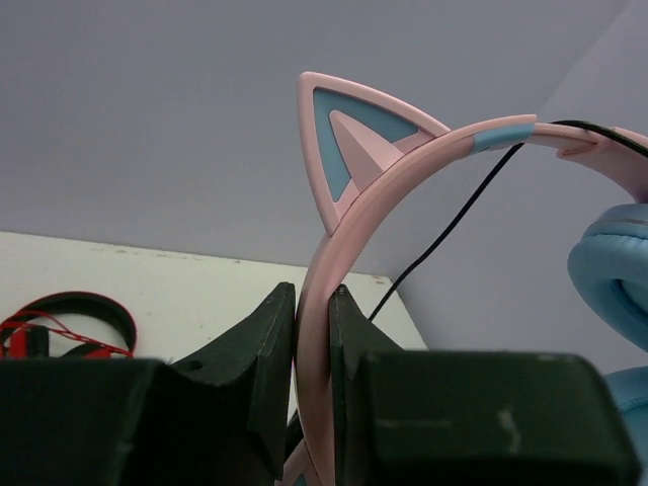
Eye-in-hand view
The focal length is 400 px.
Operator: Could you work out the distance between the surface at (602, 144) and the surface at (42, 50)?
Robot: 62.7 cm
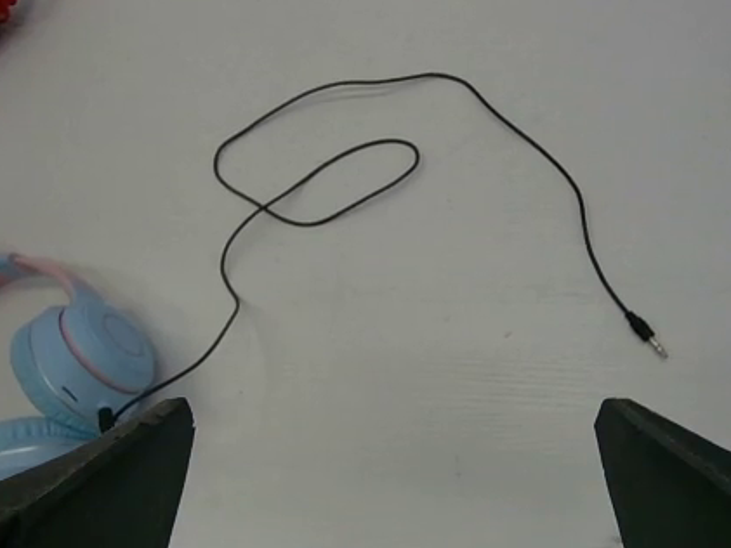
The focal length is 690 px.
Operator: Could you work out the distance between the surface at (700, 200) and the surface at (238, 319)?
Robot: 30.3 cm
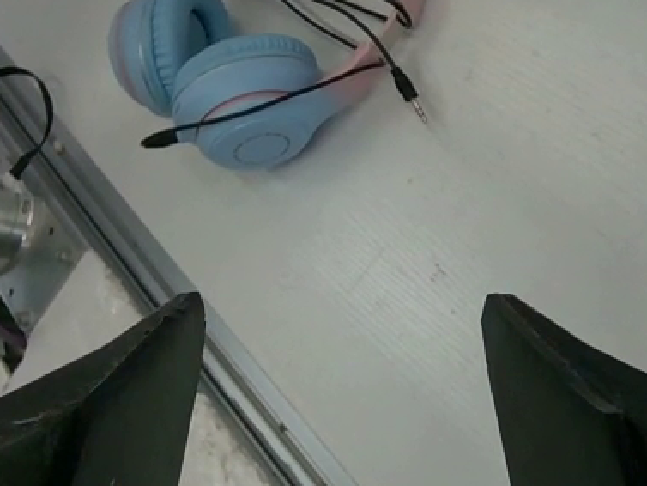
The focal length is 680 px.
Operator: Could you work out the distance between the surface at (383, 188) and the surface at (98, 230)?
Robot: 23.2 cm
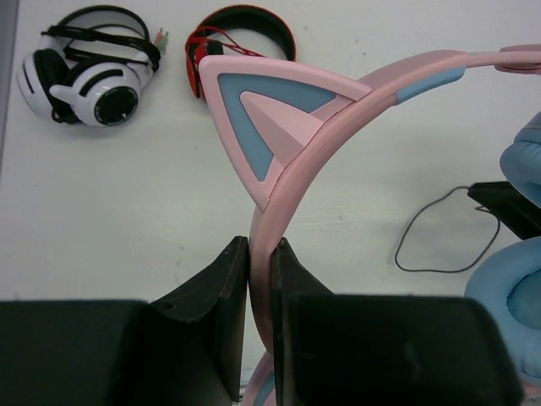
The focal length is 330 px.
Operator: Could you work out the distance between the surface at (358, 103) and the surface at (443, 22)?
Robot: 61.6 cm
